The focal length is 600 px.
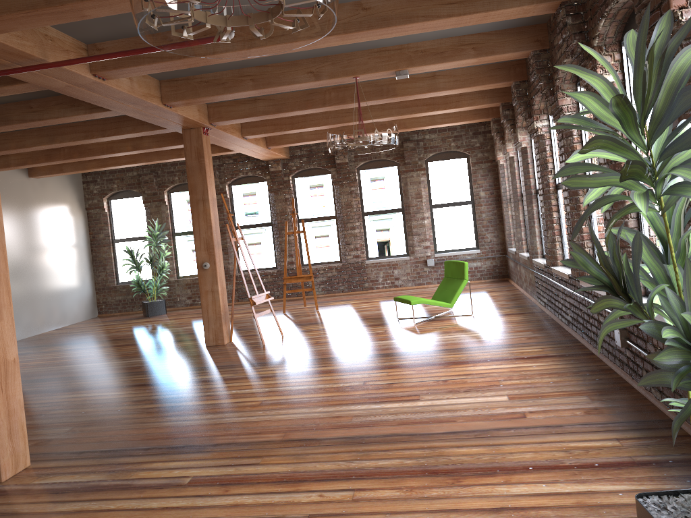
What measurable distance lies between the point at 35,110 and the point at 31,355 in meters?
4.21

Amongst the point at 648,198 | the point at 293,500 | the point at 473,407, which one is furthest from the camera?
the point at 473,407

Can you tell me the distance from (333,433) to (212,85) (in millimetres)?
4244

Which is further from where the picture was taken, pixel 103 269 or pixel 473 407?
pixel 103 269

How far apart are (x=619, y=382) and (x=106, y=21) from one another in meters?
5.14

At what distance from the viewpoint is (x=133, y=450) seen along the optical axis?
4438 millimetres

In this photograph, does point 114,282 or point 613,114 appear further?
point 114,282

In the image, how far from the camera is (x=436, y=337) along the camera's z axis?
738 cm

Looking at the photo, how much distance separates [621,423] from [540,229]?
5.36 m

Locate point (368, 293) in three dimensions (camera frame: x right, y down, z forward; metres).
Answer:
(0.50, 1.33, 12.72)

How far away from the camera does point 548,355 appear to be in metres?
5.91

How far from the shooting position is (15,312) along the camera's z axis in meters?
11.2

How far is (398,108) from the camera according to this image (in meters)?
9.44

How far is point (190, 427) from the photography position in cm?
483

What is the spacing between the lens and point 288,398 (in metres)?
5.39

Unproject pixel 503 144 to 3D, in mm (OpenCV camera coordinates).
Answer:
(2810, -1559, 10659)

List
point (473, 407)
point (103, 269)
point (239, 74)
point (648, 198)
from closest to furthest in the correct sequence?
point (648, 198) → point (473, 407) → point (239, 74) → point (103, 269)

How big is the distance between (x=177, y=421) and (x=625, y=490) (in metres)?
3.48

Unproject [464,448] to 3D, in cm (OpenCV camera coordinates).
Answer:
(76, 138, 382)

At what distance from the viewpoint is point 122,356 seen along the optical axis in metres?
8.38

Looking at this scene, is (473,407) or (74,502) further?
(473,407)

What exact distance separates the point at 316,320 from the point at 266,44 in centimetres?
738

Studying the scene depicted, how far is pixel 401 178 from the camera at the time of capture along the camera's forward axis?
1288cm
